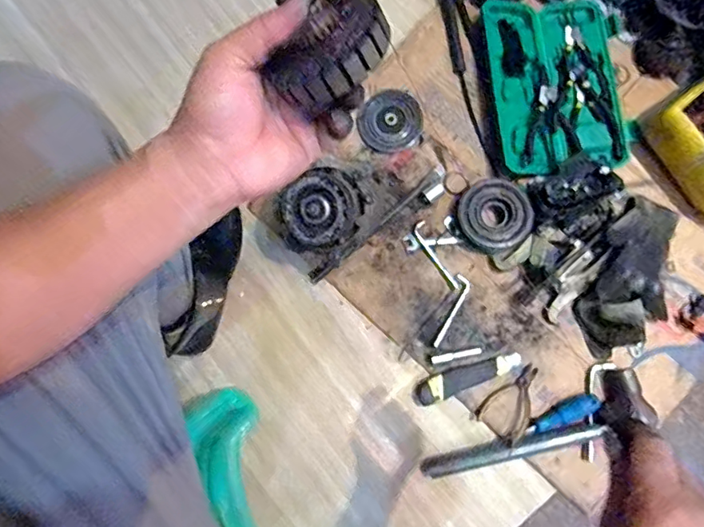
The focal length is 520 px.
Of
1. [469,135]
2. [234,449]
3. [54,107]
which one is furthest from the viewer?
[469,135]

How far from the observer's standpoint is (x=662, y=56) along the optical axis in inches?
33.07

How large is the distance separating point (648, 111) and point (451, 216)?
0.368m

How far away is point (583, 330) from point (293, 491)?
0.502 metres

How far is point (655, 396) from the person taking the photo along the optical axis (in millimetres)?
774

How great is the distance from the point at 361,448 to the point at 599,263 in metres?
0.459

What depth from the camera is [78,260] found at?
303 millimetres

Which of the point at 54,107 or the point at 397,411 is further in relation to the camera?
the point at 397,411

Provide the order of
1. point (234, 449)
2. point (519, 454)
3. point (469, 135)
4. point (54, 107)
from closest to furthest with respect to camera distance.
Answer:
point (54, 107)
point (234, 449)
point (519, 454)
point (469, 135)

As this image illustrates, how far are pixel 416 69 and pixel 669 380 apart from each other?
0.626 m

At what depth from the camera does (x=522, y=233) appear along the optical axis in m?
0.782

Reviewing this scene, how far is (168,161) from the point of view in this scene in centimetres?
29.8

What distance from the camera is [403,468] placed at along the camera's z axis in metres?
0.774

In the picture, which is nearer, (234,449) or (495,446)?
(234,449)

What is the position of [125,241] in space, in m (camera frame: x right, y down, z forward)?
(-0.134, -0.013, 0.308)

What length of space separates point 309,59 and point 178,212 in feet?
0.389

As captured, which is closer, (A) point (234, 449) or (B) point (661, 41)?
(A) point (234, 449)

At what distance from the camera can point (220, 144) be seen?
296mm

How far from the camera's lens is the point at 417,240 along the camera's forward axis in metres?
0.813

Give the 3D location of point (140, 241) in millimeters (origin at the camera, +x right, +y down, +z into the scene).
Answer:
(-127, -13, 313)

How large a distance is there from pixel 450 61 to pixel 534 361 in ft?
1.660

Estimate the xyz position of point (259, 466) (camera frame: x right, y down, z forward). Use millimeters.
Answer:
(-138, 303, 777)

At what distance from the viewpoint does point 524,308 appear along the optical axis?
79.3 cm
